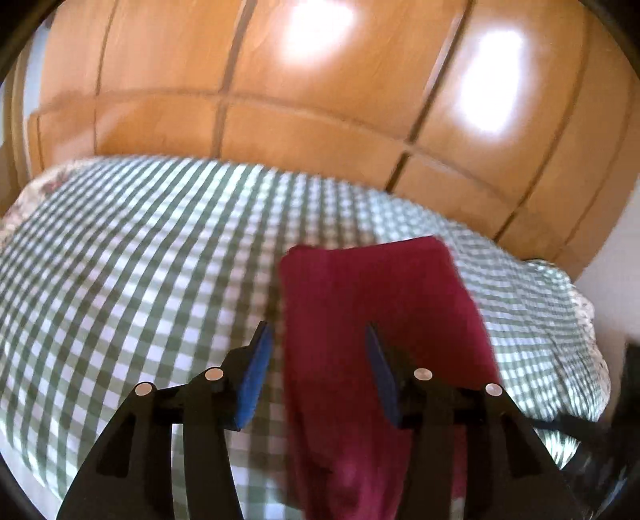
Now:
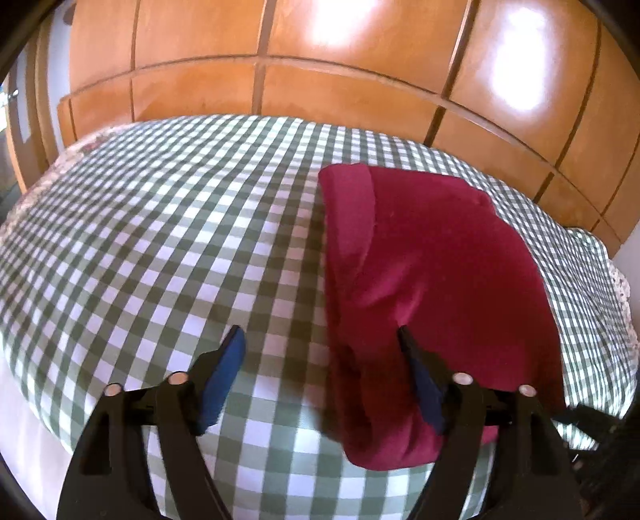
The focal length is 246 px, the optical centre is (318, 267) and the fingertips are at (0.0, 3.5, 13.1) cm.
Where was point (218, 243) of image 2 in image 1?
[186, 310]
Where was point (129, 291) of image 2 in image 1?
[114, 357]
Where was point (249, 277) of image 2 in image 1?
[216, 347]
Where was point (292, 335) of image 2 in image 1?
[254, 432]
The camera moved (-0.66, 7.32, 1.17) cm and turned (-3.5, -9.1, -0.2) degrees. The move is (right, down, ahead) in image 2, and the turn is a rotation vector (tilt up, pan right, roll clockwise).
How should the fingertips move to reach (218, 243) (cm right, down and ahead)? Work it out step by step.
Same point in image 1: (186, 310)
Lens distortion: too large to triangulate
Estimated depth: about 21.1 cm
Right of the camera: about -9.1 cm
Down from the camera: about -2.2 cm
Offset = (right, down, depth) - fingertips = (-9.1, -2.2, 21.1) - (0.0, 3.5, 13.1) = (-9.1, -5.7, 8.0) cm
If I closed now, would that point be between the fingertips? no
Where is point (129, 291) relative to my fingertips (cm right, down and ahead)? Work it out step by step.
Same point in image 1: (114, 357)
Lens distortion: too large to triangulate
Estimated depth: about 16.4 cm
Right of the camera: about -16.2 cm
Down from the camera: about 2.0 cm
Offset = (right, down, depth) - fingertips = (-16.2, 2.0, 16.4) - (0.0, 3.5, 13.1) = (-16.2, -1.5, 3.3) cm
If I closed now, would that point be between the fingertips? no
